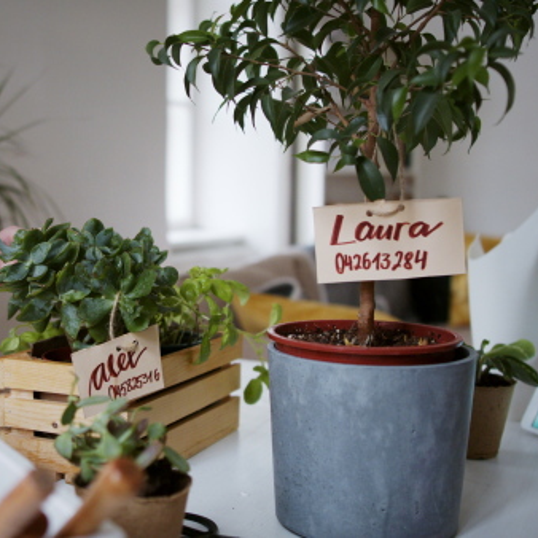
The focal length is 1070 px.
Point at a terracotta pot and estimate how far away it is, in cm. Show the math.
Position in the image: (363, 352)
Opposite edges: (271, 339), (457, 349)
Span in the image = sqrt((457 - 271)^2 + (349 - 339)^2) = 186 px
Real span ≈ 19.3 cm
Distance = focal length * real span / span in the image = 1070 * 19.3 / 186 = 111.0 cm
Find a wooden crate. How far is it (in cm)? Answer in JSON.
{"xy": [172, 405], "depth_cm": 133.8}
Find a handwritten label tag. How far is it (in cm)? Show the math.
Position in the image: (389, 241)
Opposite edges: (317, 244), (463, 236)
Span in the image = sqrt((463 - 317)^2 + (244 - 236)^2) = 146 px
Real span ≈ 15.8 cm
Distance = focal length * real span / span in the image = 1070 * 15.8 / 146 = 115.8 cm
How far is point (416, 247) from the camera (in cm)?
115.3
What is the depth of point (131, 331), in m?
1.253
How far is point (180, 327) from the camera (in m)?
1.451
